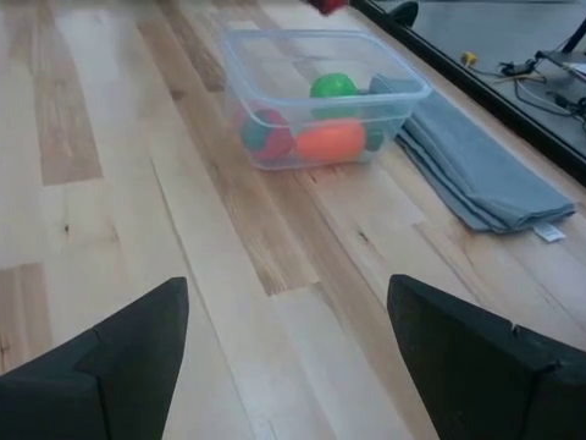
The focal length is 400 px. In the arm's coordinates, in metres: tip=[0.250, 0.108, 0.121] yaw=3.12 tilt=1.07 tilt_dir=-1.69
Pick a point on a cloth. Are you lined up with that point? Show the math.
Cloth: pixel (496, 194)
Going straight down, the gripper lands at: (224, 425)
Offset right in the image ≈ 0.253 m
Offset up in the image ≈ 0.211 m
Image right, in the arm's axes = (cos(yaw), sin(yaw)) = (cos(3.12), sin(3.12)) = (-1.000, 0.022)
Image up, in the arm's axes = (-sin(yaw), cos(yaw)) = (-0.022, -1.000)
Move = offset right × image right + offset up × image up = 0.253 × (-1.000, 0.022) + 0.211 × (-0.022, -1.000) = (-0.258, -0.205) m
Goal = tip + move = (0.250, 0.108) + (-0.258, -0.205) = (-0.008, -0.097) m
Length of the move = √((-0.258)² + (-0.205)²) = 0.330 m
Lined up (within 0.02 m)? 0.330 ≥ 0.02, so no
